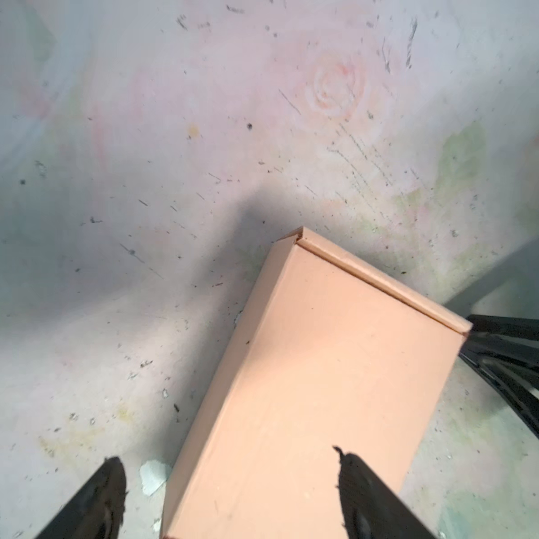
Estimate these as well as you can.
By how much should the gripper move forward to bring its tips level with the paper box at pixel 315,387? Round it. 4 centimetres
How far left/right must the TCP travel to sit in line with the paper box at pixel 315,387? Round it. right: 4 centimetres
